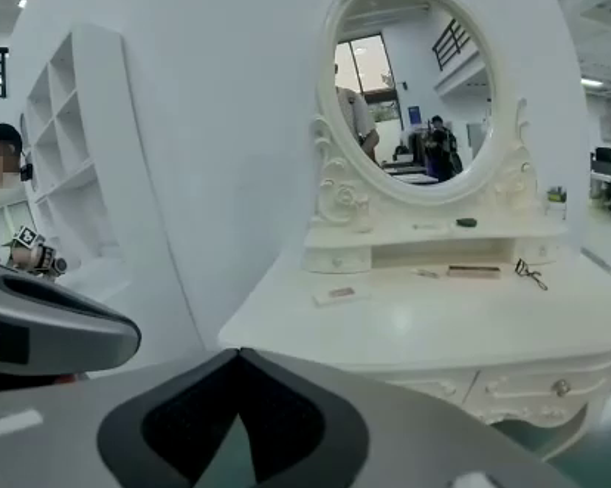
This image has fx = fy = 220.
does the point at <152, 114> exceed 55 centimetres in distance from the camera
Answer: yes
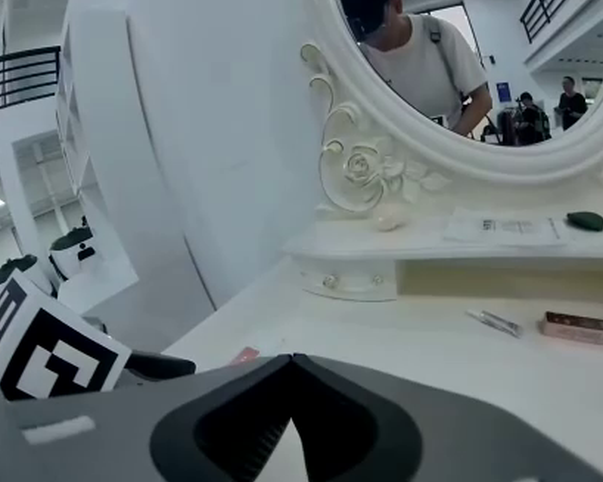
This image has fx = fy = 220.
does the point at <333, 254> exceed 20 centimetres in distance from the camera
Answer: yes
